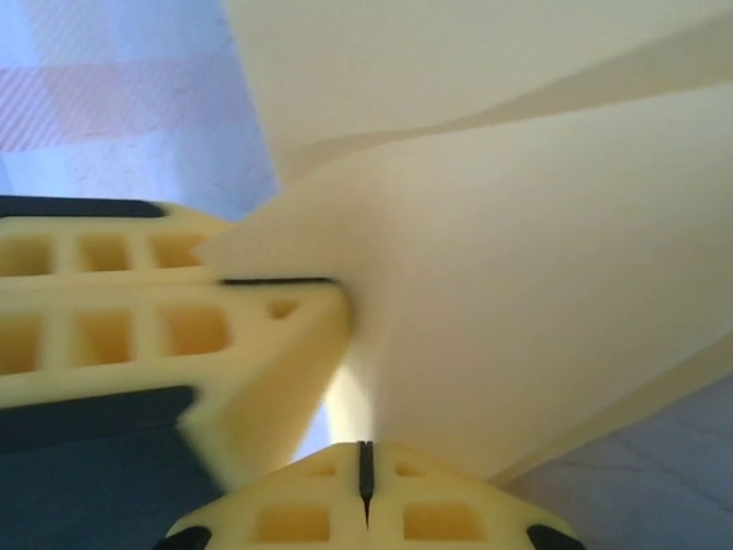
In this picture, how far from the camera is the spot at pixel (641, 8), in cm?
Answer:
4.6
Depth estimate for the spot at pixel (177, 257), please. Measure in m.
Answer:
0.091
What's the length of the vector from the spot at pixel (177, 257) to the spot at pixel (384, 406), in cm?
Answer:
4.6
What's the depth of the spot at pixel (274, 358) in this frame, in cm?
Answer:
7.2
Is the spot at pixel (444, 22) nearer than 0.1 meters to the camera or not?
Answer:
Yes.
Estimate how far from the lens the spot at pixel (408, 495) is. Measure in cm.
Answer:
7.0
